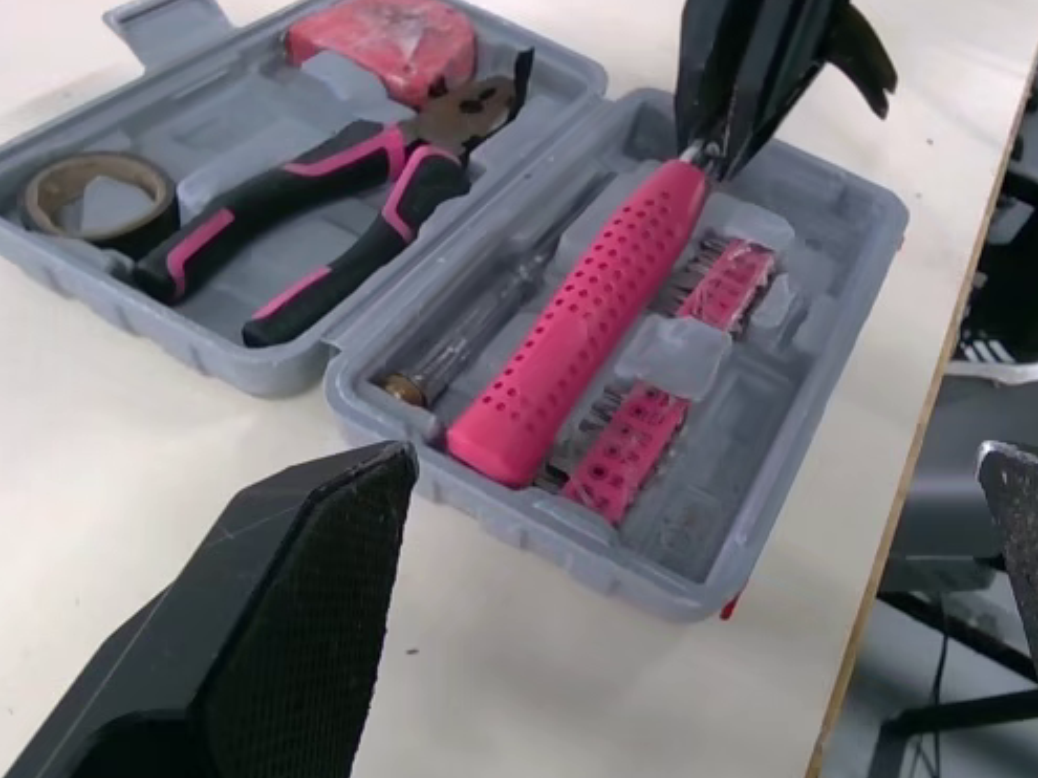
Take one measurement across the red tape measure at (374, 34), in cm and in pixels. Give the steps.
Real size ≈ 6.5 cm
Endpoints: (314, 12), (473, 71)
Apparent size = √((473 - 314)² + (71 - 12)²) = 170 px
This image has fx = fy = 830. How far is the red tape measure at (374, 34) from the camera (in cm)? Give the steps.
Distance from the camera = focal length · real size / apparent size = 830 · 6.5 / 170 = 31.7 cm
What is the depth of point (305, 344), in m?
0.22
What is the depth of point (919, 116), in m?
0.40
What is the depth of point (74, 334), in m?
0.22
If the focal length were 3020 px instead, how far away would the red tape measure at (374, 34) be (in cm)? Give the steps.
Distance from the camera = focal length · real size / apparent size = 3020 · 6.5 / 170 = 115.5 cm
